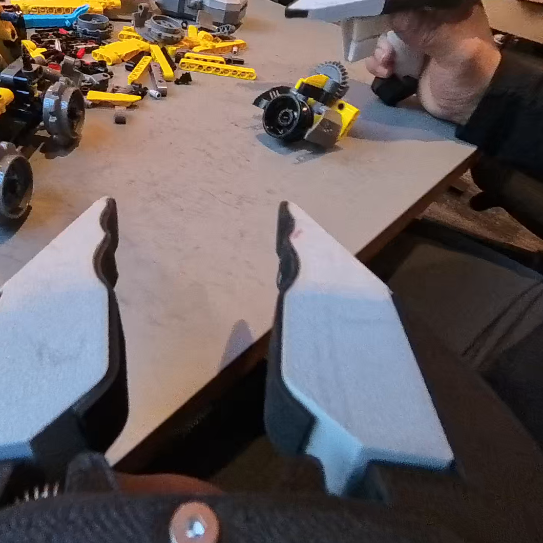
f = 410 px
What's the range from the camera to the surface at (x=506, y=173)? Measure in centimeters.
~91.6cm
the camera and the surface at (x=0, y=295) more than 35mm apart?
yes
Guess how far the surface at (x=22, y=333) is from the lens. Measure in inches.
~2.9in
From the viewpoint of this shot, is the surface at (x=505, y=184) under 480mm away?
no
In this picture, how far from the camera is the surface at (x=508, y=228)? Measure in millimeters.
~1639mm
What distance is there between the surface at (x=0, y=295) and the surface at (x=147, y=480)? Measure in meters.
~0.064m
